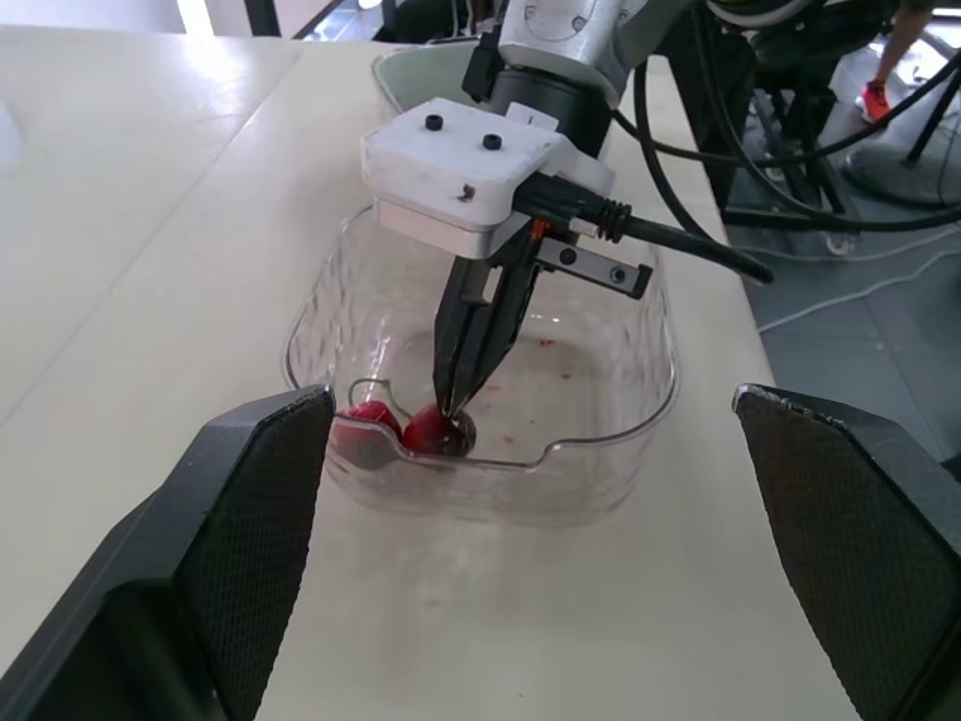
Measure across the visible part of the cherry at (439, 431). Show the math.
Physical span ≈ 3.1 cm
Edge pixels: (409, 424), (474, 441)
Span in pixels = sqrt((474 - 409)^2 + (441 - 424)^2) = 67 px
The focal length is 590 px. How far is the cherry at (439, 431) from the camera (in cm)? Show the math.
Distance = focal length * physical span / span in pixels = 590 * 3.1 / 67 = 27.3 cm
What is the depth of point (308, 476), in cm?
8.8
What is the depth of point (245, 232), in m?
0.402
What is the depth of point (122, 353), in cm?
32.3
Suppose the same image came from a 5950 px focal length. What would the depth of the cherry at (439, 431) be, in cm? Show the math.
Distance = focal length * physical span / span in pixels = 5950 * 3.1 / 67 = 275.3 cm
